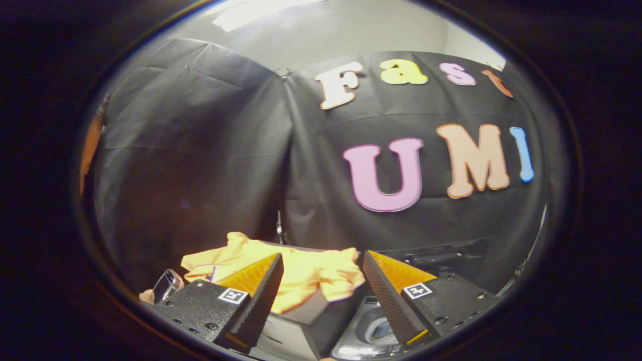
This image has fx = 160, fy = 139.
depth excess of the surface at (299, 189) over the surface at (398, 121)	20.5 cm.
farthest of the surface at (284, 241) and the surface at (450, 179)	The surface at (284, 241).
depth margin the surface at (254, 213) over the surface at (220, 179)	10.2 cm.
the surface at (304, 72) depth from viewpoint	71.2 cm.
